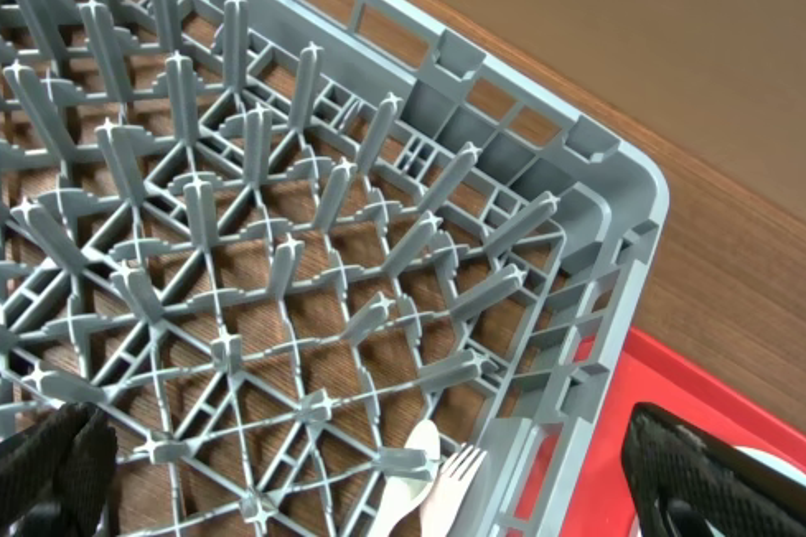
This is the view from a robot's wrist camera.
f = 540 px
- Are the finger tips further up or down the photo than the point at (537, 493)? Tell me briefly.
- In the photo, the finger tips appear further up.
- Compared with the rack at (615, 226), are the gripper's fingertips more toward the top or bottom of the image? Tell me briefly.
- The gripper's fingertips are nearer the bottom of the image than the rack at (615, 226).
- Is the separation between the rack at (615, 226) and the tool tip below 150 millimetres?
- No
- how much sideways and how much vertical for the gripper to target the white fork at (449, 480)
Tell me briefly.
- 46 millimetres right and 177 millimetres down, then it's aligned.
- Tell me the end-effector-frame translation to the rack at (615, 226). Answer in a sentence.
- Measured from the fingertips in the end effector's frame, the rack at (615, 226) lies 155 millimetres right, 65 millimetres down and 234 millimetres forward.
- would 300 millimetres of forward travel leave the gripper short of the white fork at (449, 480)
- No
